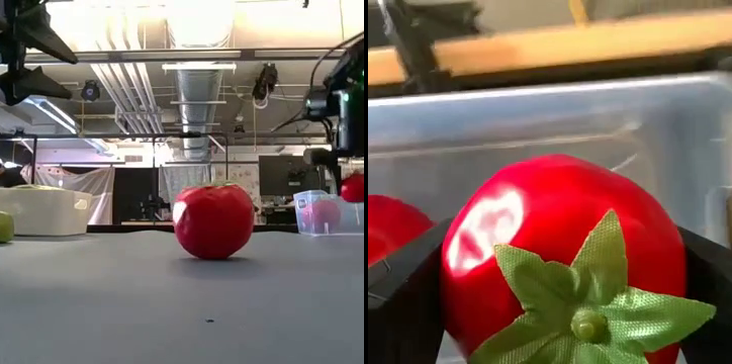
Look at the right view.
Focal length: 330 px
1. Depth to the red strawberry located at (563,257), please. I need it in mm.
66 millimeters.
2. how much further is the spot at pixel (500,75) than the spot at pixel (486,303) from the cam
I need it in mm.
115 millimeters.
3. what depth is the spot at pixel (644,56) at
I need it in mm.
193 millimeters.
